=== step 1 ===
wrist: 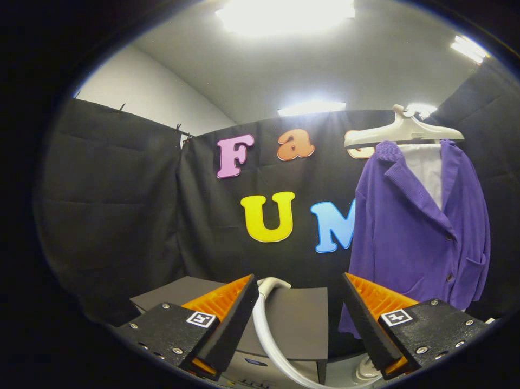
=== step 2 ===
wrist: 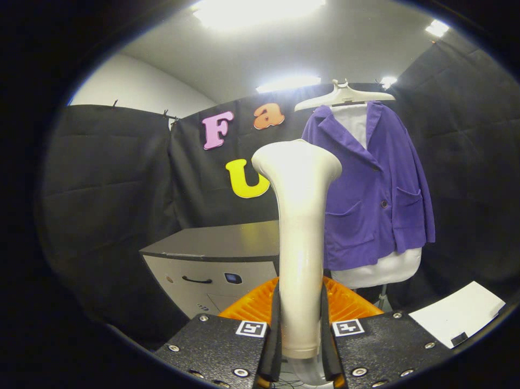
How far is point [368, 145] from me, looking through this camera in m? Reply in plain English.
Its depth is about 0.457 m.
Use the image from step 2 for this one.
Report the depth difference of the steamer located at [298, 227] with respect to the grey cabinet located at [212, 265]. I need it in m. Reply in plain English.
Looks like -0.296 m.
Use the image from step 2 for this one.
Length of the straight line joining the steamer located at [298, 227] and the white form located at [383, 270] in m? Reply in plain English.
About 0.538 m, straight-line.
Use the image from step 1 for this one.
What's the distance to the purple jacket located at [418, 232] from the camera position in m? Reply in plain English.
Close to 0.256 m.
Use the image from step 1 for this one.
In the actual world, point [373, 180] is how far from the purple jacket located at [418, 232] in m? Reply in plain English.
Approximately 0.171 m.
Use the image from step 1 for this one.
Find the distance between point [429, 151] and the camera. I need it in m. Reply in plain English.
It's about 0.280 m away.
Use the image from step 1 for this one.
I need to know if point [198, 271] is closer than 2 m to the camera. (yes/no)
yes
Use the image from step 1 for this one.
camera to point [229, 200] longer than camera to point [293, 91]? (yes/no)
no
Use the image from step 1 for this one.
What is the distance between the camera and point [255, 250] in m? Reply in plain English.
It's roughly 0.952 m from the lens.
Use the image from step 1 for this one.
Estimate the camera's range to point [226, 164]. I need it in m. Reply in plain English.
I'd estimate 1.157 m.
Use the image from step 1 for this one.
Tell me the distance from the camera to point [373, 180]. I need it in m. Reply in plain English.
Around 0.334 m.
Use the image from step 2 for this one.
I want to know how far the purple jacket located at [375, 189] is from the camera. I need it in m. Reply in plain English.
The purple jacket located at [375, 189] sits about 0.449 m away.
